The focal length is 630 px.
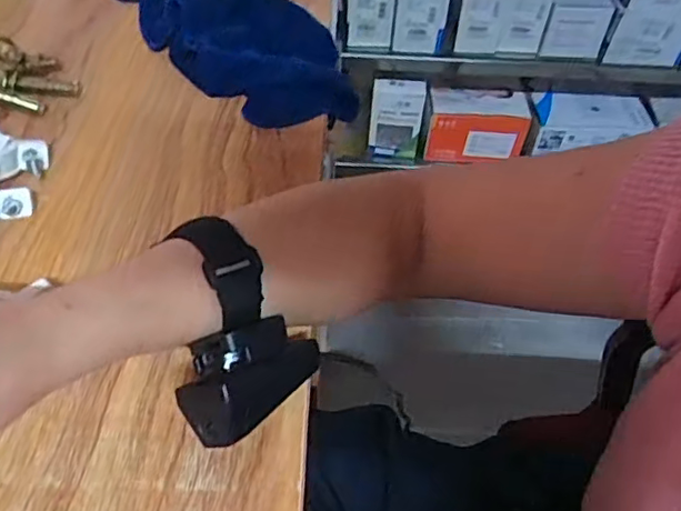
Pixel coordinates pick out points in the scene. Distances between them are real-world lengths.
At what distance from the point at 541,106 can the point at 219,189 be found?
31.23 inches

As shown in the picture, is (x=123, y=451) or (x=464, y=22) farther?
(x=464, y=22)

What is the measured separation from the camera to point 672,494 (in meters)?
0.262

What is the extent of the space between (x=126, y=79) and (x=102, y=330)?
12.31 inches

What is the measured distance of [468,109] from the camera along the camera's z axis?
1.042m

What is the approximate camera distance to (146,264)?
0.274 metres

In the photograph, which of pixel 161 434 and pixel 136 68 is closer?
pixel 161 434

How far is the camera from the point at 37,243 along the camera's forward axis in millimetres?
381

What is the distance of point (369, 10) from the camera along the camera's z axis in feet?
2.887

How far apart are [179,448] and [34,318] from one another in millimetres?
111

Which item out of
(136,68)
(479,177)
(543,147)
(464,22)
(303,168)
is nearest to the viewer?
(479,177)

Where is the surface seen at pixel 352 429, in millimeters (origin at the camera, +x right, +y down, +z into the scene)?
(12, 174, 630)

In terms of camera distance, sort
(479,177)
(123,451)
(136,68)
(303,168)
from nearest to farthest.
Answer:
(123,451) → (479,177) → (303,168) → (136,68)

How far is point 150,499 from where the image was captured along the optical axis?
29.0cm

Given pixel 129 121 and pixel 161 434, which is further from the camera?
pixel 129 121

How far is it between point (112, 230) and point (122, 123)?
10.8 centimetres

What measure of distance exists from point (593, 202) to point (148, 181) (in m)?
0.280

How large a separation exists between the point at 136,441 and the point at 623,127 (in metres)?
0.966

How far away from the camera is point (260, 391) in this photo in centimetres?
28.4

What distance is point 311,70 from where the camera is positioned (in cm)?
48.0

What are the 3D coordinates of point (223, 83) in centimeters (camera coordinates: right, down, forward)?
(-8.8, -13.0, 47.6)

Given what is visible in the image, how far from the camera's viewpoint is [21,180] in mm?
415

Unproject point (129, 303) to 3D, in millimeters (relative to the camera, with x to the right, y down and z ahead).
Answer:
(-86, 20, 256)
